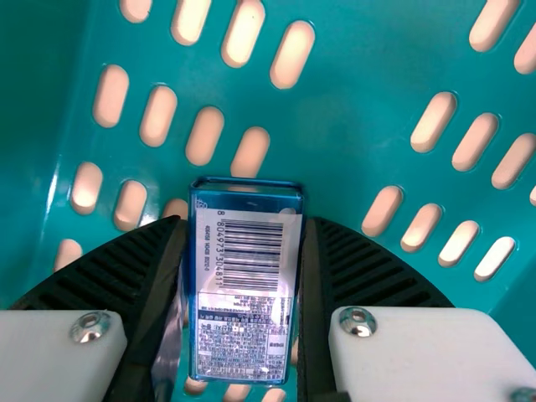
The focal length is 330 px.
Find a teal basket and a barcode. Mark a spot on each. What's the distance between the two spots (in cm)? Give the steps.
Teal basket: at (350, 133), depth ≈ 11.9 cm
Barcode: at (252, 249), depth ≈ 11.3 cm
Gap in the image plane ≈ 5.4 cm
Depth gap = 11.9 - 11.3 = 0.6 cm
Straight-line distance = √(gap in the image plane² + depth gap²) = √(5.4² + 0.6²) = 5.4 cm
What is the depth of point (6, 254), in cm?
12.0
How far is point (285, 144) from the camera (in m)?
0.121
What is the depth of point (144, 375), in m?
0.062
